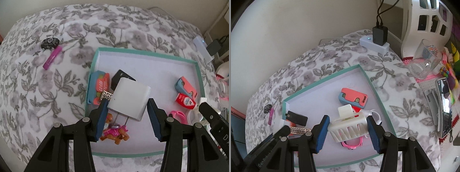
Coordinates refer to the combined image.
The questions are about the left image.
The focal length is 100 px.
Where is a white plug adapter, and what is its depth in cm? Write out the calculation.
Location: (130, 98)
Edge pixels: (114, 91), (146, 105)
Size in pixels = sqrt((146 - 114)^2 + (105 - 91)^2) = 35 px
Actual size ≈ 3.9 cm
Depth = focal length * actual size / size in pixels = 100 * 3.9 / 35 = 11.1 cm
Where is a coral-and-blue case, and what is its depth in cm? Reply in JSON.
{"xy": [186, 87], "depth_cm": 22.0}
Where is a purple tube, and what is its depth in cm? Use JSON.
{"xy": [52, 57], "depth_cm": 22.1}
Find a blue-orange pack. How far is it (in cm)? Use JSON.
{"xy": [99, 87], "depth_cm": 18.6}
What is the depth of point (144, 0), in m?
0.354
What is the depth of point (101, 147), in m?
0.163
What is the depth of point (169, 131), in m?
0.066
